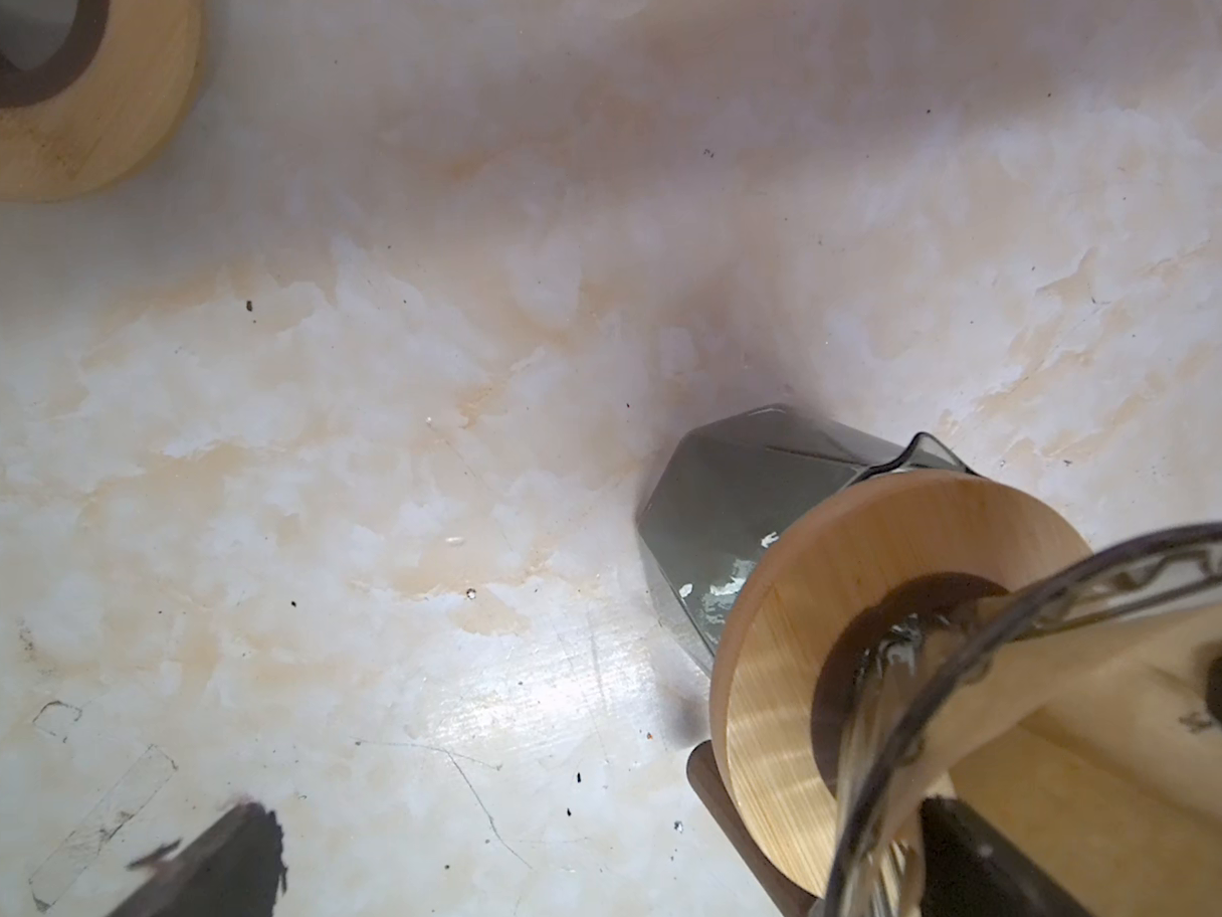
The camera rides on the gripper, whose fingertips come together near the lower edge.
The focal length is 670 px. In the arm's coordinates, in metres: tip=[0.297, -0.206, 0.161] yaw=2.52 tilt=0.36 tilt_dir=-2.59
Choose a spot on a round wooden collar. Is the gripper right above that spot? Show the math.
Round wooden collar: at (925, 533)
Where the gripper would land: (523, 555)
Offset right in the image ≈ 0.083 m
Offset up in the image ≈ 0.029 m
Image right, in the arm's axes = (cos(yaw), sin(yaw)) = (cos(2.52), sin(2.52)) = (-0.813, 0.582)
Image up, in the arm's axes = (-sin(yaw), cos(yaw)) = (-0.582, -0.813)
Move = offset right * image right + offset up * image up = 0.083 * (-0.813, 0.582) + 0.029 * (-0.582, -0.813) = (-0.084, 0.025) m
Target = tip + move = (0.297, -0.206) + (-0.084, 0.025) = (0.213, -0.181) m
Distance to move = sqrt((-0.084)^2 + 0.025^2) = 0.088 m
Lined up (within 0.02 m)? 0.088 >= 0.02, so no
